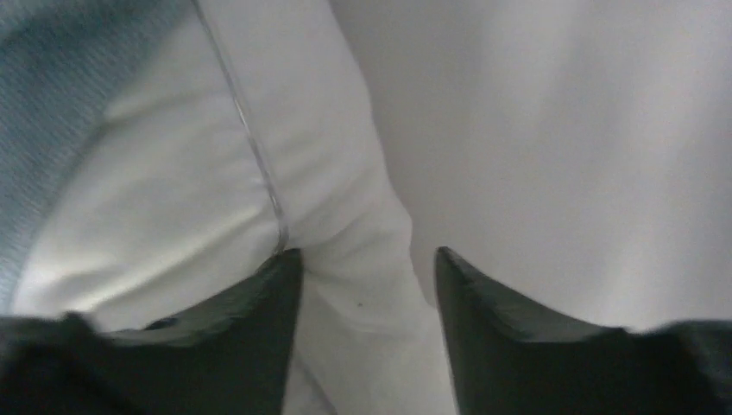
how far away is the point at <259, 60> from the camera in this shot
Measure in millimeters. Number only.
131
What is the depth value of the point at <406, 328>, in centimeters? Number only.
16.8
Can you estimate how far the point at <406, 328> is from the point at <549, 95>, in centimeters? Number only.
14.0
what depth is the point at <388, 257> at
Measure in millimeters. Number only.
163
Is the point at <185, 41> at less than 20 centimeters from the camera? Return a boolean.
true
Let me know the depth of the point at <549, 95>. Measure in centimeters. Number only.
19.5
